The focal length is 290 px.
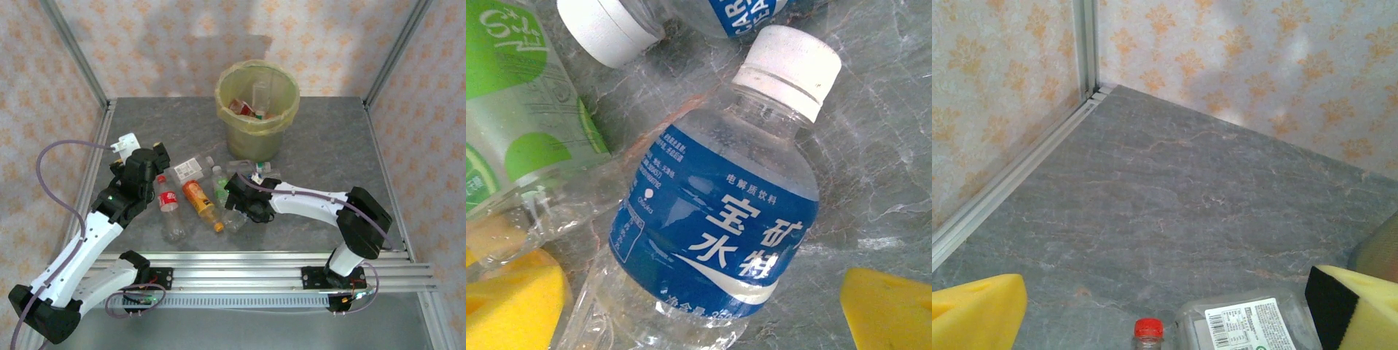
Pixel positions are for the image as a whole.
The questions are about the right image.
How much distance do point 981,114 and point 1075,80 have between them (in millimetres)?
247

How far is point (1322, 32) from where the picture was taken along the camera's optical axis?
1.462 feet

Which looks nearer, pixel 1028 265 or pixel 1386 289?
pixel 1386 289

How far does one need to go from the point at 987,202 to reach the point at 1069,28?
0.350m

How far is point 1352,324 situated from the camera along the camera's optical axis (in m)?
0.071

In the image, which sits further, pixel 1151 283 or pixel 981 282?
pixel 1151 283

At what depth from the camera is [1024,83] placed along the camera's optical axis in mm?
485

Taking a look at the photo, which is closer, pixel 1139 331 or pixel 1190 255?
pixel 1139 331

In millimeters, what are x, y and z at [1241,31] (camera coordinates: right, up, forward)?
(138, 246, 488)

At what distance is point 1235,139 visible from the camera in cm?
57.7

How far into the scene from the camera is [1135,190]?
45.9 centimetres

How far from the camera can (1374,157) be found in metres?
0.548

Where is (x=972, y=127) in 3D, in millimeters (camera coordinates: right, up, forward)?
(-279, 71, 419)

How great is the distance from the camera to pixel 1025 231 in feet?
1.274

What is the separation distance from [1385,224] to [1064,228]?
442 millimetres

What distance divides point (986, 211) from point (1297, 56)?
1.800 feet

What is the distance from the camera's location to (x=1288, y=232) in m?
0.444
